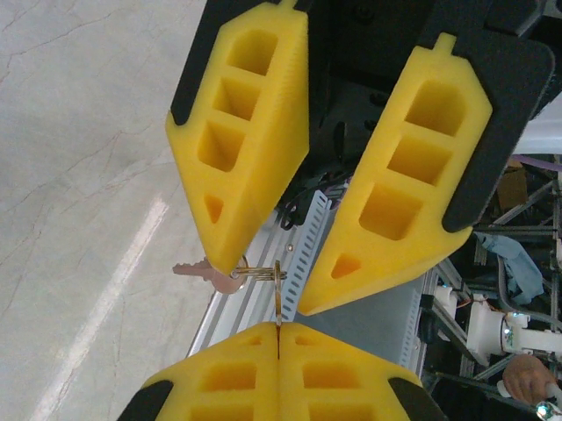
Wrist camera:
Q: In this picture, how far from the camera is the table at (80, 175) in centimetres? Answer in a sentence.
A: The z-distance from the camera to the table at (80, 175) is 27.2 centimeters.
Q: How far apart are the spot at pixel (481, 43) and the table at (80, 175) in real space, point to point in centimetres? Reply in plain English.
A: Straight-line distance, the spot at pixel (481, 43) to the table at (80, 175): 28.2 centimeters.
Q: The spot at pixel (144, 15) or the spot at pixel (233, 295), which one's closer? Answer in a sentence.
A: Of the spot at pixel (144, 15) and the spot at pixel (233, 295), the one nearer the lens is the spot at pixel (144, 15).
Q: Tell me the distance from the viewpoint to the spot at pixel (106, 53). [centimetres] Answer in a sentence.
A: The distance from the camera to the spot at pixel (106, 53) is 28.9 centimeters.
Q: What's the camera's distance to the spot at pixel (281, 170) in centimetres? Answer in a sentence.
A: The camera sees the spot at pixel (281, 170) at a depth of 10.3 centimeters.
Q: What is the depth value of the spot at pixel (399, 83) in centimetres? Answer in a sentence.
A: The camera sees the spot at pixel (399, 83) at a depth of 7.3 centimeters.
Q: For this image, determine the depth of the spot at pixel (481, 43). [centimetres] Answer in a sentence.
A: The spot at pixel (481, 43) appears at a camera distance of 7.0 centimeters.
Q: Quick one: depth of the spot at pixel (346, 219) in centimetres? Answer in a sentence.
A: From the viewpoint of this photo, the spot at pixel (346, 219) is 7.4 centimeters away.
